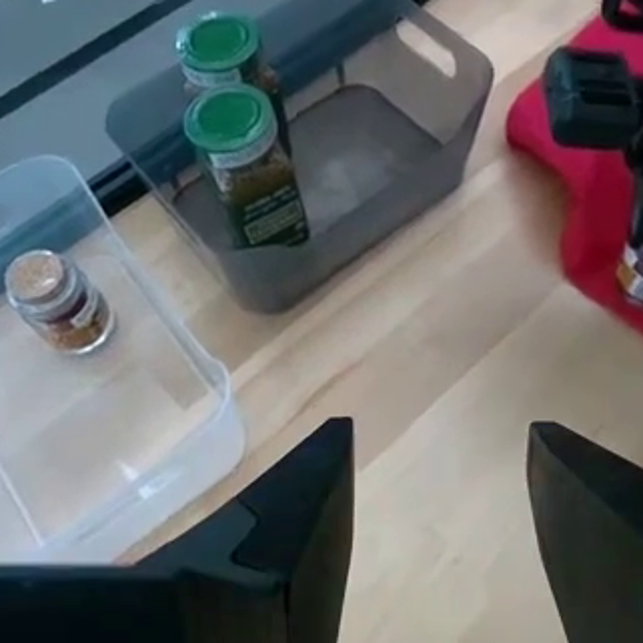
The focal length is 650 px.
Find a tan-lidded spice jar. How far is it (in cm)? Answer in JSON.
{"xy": [61, 303], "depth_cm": 35.0}
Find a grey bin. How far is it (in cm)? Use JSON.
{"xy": [385, 79], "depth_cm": 46.8}
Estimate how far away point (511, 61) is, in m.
0.493
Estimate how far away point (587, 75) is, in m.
0.282
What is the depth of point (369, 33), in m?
0.446
